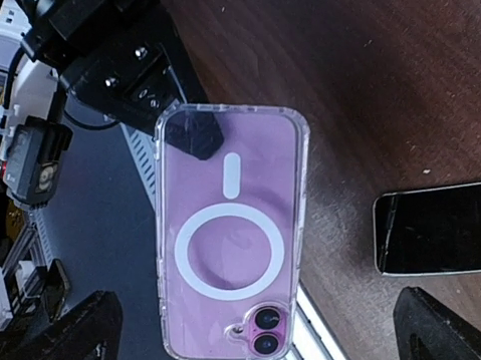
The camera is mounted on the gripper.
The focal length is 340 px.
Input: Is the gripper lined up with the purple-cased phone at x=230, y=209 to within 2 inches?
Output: yes
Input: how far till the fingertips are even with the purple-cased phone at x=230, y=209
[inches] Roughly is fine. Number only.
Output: 3
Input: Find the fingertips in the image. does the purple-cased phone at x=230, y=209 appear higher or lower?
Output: higher
